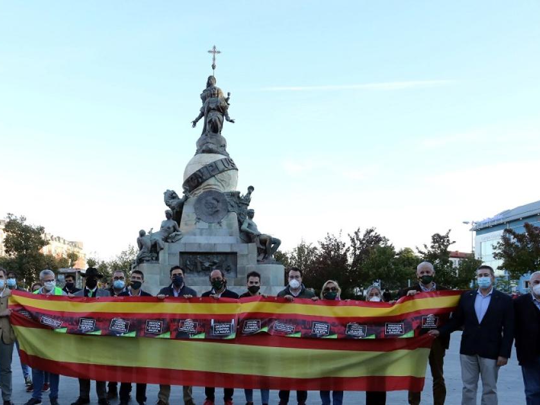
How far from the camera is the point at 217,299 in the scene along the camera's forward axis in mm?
10228

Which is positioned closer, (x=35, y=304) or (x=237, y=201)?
(x=35, y=304)

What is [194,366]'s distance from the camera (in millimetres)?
10034

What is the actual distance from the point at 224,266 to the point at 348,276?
23381mm

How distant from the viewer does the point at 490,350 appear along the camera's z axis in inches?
360

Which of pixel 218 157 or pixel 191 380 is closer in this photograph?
pixel 191 380

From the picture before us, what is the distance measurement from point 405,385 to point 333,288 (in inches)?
72.9

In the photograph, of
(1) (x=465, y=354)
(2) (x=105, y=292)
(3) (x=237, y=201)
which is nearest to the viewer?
(1) (x=465, y=354)

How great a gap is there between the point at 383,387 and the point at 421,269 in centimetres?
183

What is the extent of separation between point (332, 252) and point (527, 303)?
39.1 metres

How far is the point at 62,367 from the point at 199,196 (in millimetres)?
16699

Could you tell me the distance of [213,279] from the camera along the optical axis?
10.9 m

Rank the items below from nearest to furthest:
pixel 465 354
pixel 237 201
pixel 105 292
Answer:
pixel 465 354 → pixel 105 292 → pixel 237 201

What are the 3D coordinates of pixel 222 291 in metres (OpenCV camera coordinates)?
(-0.76, 1.40, 10.79)

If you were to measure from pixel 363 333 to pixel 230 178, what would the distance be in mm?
18437

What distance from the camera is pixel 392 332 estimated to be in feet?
32.7

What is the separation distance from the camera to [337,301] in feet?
33.7

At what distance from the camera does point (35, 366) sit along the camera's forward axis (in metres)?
10.2

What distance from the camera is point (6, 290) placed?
1042cm

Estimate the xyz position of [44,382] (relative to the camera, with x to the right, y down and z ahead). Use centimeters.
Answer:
(-399, 319, 1194)

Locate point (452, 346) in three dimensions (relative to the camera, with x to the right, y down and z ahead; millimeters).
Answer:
(5524, 4373, 21196)

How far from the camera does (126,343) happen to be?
1021 centimetres

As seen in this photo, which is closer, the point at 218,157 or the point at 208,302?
the point at 208,302
